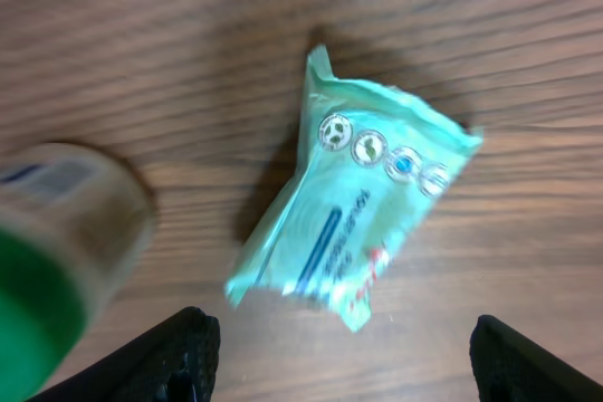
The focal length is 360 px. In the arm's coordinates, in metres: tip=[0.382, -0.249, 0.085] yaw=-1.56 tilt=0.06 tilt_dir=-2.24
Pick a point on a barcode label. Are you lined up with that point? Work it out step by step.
Barcode label: pixel (54, 182)
Going straight down, the gripper lands at: (333, 211)
Offset right in the image ≈ -0.105 m
Offset up in the image ≈ 0.016 m
Image right, in the arm's axes = (cos(yaw), sin(yaw)) = (cos(-1.56), sin(-1.56)) = (0.011, -1.000)
Image up, in the arm's axes = (-sin(yaw), cos(yaw)) = (1.000, 0.011)
Move = offset right * image right + offset up * image up = -0.105 * (0.011, -1.000) + 0.016 * (1.000, 0.011) = (0.015, 0.105) m
New position = tip + move = (0.382, -0.249) + (0.015, 0.105) = (0.397, -0.144) m
Length of the move = sqrt(0.015^2 + 0.105^2) = 0.106 m
Lined up (within 0.02 m)? 0.106 >= 0.02, so no
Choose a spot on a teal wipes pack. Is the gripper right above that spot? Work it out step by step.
Teal wipes pack: pixel (386, 151)
Going straight down, the gripper lands at: (333, 211)
Offset right in the image ≈ 0.021 m
Offset up in the image ≈ 0.024 m
Image right, in the arm's axes = (cos(yaw), sin(yaw)) = (cos(-1.56), sin(-1.56)) = (0.011, -1.000)
Image up, in the arm's axes = (-sin(yaw), cos(yaw)) = (1.000, 0.011)
Move = offset right * image right + offset up * image up = 0.021 * (0.011, -1.000) + 0.024 * (1.000, 0.011) = (0.024, -0.021) m
New position = tip + move = (0.382, -0.249) + (0.024, -0.021) = (0.406, -0.270) m
Length of the move = sqrt(0.024^2 + (-0.021)^2) = 0.032 m
Lined up (within 0.02 m)? 0.032 >= 0.02, so no
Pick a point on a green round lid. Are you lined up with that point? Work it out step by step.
Green round lid: pixel (34, 313)
Going straight down, the gripper lands at: (333, 211)
Offset right in the image ≈ -0.091 m
Offset up in the image ≈ -0.008 m
Image right, in the arm's axes = (cos(yaw), sin(yaw)) = (cos(-1.56), sin(-1.56)) = (0.011, -1.000)
Image up, in the arm's axes = (-sin(yaw), cos(yaw)) = (1.000, 0.011)
Move = offset right * image right + offset up * image up = -0.091 * (0.011, -1.000) + (-0.008) * (1.000, 0.011) = (-0.009, 0.091) m
New position = tip + move = (0.382, -0.249) + (-0.009, 0.091) = (0.373, -0.158) m
Length of the move = sqrt((-0.009)^2 + 0.091^2) = 0.091 m
Lined up (within 0.02 m)? 0.091 >= 0.02, so no
